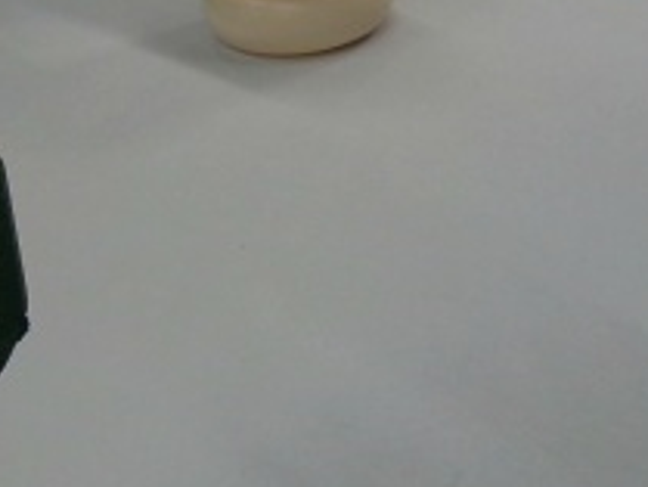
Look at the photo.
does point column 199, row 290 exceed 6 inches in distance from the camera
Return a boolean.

true

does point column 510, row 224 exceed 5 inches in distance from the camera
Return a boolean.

true

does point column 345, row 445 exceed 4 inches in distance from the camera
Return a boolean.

true

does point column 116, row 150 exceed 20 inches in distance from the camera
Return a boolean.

false

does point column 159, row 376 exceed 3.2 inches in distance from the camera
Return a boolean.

true

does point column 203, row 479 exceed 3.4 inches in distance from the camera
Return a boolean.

true

